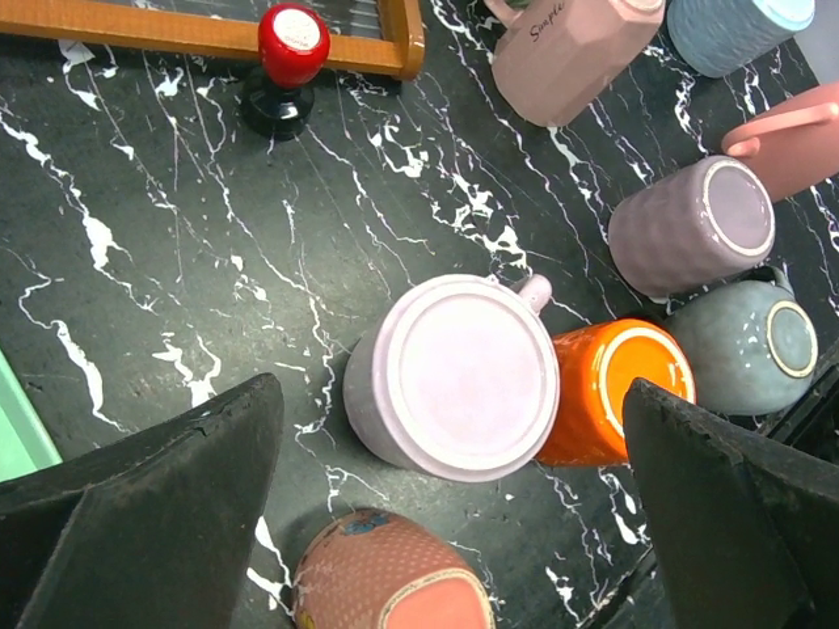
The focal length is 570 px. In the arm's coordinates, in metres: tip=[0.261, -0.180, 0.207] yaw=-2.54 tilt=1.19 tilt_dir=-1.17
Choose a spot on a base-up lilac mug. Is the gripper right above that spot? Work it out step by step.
Base-up lilac mug: at (452, 367)
Going straight down, the gripper lands at: (303, 432)
Gap right in the image ≈ 0.052 m
Gap up in the image ≈ 0.028 m
Image right, in the arm's axes = (cos(yaw), sin(yaw)) = (cos(-2.54), sin(-2.54)) = (-0.824, -0.566)
Image up, in the arm's axes = (-sin(yaw), cos(yaw)) = (0.566, -0.824)
Move = gap right × image right + gap up × image up = 0.052 × (-0.824, -0.566) + 0.028 × (0.566, -0.824) = (-0.027, -0.053) m
New position = tip + move = (0.261, -0.180) + (-0.027, -0.053) = (0.234, -0.233) m
Length of the move = √((-0.027)² + (-0.053)²) = 0.059 m
Lined up (within 0.02 m)? 0.059 ≥ 0.02, so no
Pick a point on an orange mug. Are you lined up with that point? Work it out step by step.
Orange mug: at (615, 353)
Going straight down, the gripper lands at: (303, 432)
Gap right in the image ≈ 0.149 m
Gap up in the image ≈ 0.043 m
Image right, in the arm's axes = (cos(yaw), sin(yaw)) = (cos(-2.54), sin(-2.54)) = (-0.824, -0.566)
Image up, in the arm's axes = (-sin(yaw), cos(yaw)) = (0.566, -0.824)
Move = gap right × image right + gap up × image up = 0.149 × (-0.824, -0.566) + 0.043 × (0.566, -0.824) = (-0.098, -0.120) m
New position = tip + move = (0.261, -0.180) + (-0.098, -0.120) = (0.163, -0.300) m
Length of the move = √((-0.098)² + (-0.120)²) = 0.155 m
Lined up (within 0.02 m)? 0.155 ≥ 0.02, so no
